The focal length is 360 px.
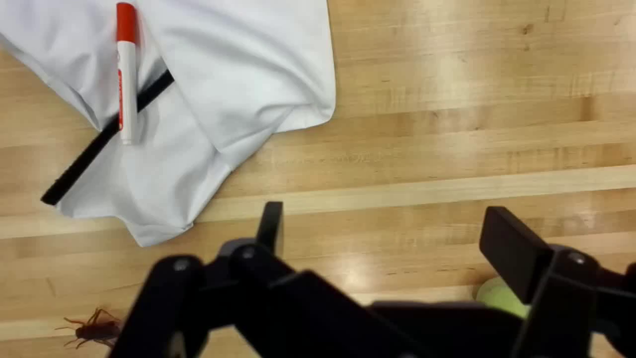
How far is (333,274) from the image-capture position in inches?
16.94

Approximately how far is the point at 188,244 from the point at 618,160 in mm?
492

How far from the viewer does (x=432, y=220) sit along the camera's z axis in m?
0.418

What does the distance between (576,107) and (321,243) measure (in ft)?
1.038

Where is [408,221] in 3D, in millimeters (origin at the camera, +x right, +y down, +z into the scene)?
(103, 48, 418)

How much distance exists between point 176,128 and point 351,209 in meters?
0.206

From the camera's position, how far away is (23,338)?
44.6 cm

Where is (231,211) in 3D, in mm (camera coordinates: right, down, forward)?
(-98, 36, 413)

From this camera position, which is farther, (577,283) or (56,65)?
(56,65)

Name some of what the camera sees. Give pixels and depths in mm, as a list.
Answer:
- red cap (126, 24): 348 mm
- black strip (90, 156): 352 mm

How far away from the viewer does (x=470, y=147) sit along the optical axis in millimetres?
402

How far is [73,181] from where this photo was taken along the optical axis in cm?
34.4

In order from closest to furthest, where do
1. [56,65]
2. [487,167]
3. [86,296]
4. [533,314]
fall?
1. [533,314]
2. [56,65]
3. [487,167]
4. [86,296]

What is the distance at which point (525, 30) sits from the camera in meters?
0.380

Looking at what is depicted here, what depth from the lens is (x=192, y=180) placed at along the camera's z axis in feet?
1.264

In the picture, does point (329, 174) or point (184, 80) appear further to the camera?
point (329, 174)

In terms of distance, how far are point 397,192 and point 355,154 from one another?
0.213ft

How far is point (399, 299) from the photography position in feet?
1.436
